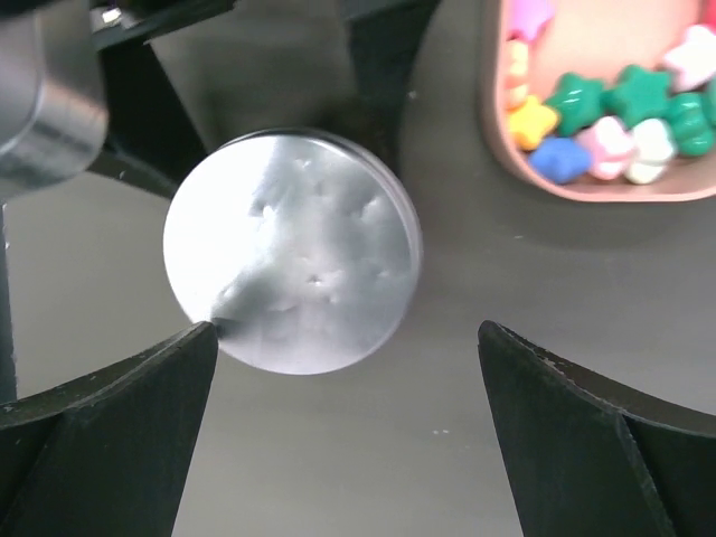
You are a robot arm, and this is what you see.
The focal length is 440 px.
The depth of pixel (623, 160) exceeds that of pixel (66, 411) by 9.5 cm.
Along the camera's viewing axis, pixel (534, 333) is 21.4 cm out.
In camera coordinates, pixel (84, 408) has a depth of 7.7 cm.
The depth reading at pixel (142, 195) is 21.1 cm.
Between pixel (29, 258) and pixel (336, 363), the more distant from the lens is pixel (29, 258).
